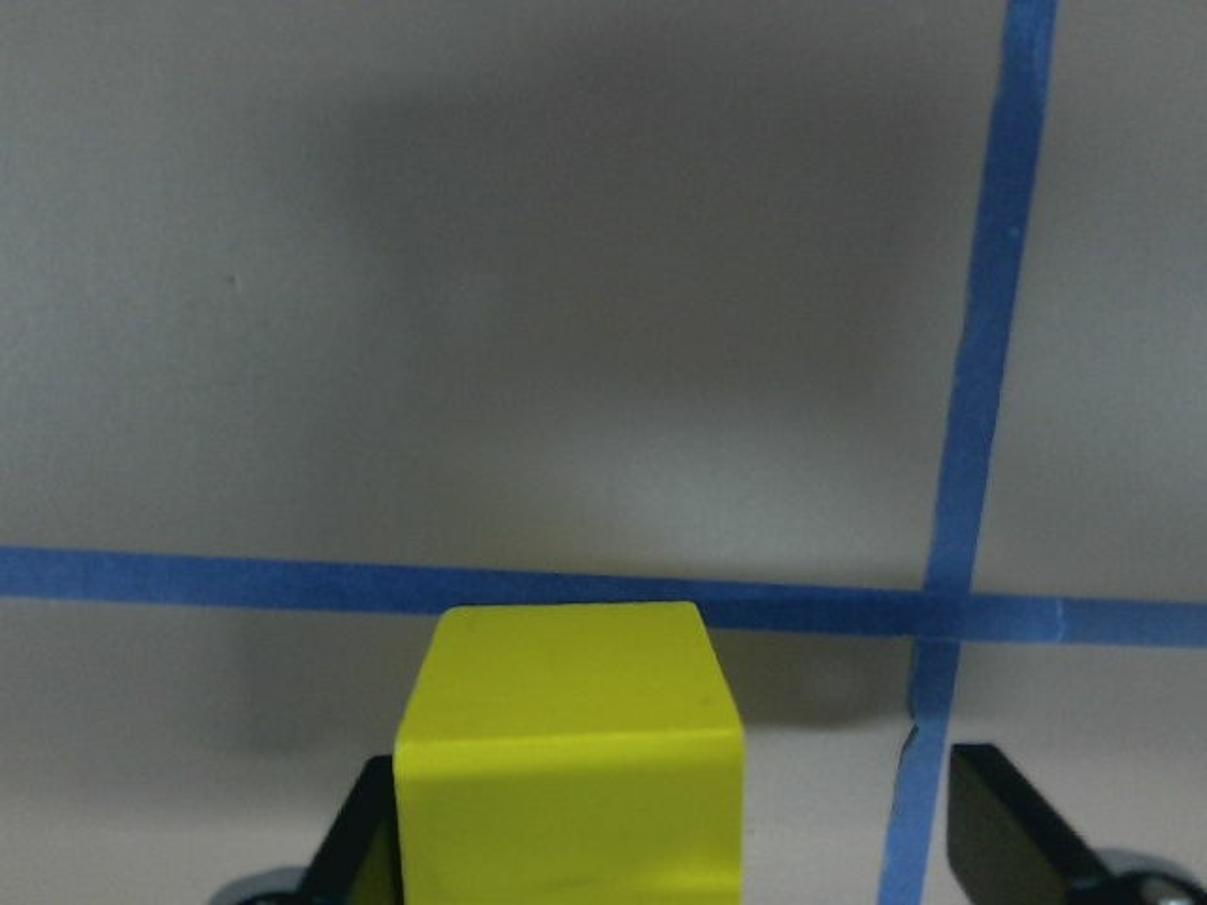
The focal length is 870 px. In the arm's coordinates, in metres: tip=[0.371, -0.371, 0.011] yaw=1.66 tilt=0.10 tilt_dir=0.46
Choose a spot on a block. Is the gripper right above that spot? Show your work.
Block: at (572, 749)
Spot straight below the gripper: (676, 768)
Offset right in the image ≈ -0.019 m
Offset up in the image ≈ 0.024 m
Image right, in the arm's axes = (cos(yaw), sin(yaw)) = (cos(1.66), sin(1.66)) = (-0.089, 0.996)
Image up, in the arm's axes = (-sin(yaw), cos(yaw)) = (-0.996, -0.089)
Move = offset right · image right + offset up · image up = -0.019 · (-0.089, 0.996) + 0.024 · (-0.996, -0.089) = (-0.022, -0.021) m
Goal = tip + move = (0.371, -0.371) + (-0.022, -0.021) = (0.349, -0.392) m
Length of the move = √((-0.022)² + (-0.021)²) = 0.030 m
Lined up (within 0.02 m)? 0.030 ≥ 0.02, so no
